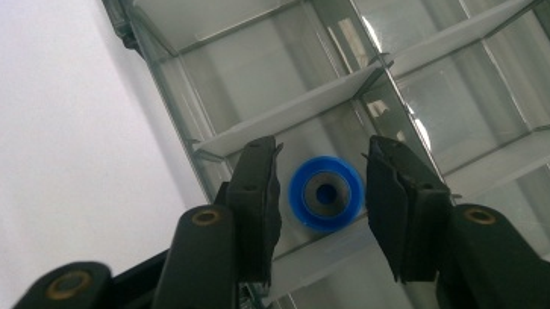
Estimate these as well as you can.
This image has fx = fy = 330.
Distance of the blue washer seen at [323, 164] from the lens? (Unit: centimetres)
11.7 centimetres

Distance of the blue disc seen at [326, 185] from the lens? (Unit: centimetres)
11.9 centimetres

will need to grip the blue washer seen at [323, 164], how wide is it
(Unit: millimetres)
26 millimetres

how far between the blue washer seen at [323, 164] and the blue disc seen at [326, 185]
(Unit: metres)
0.008 metres

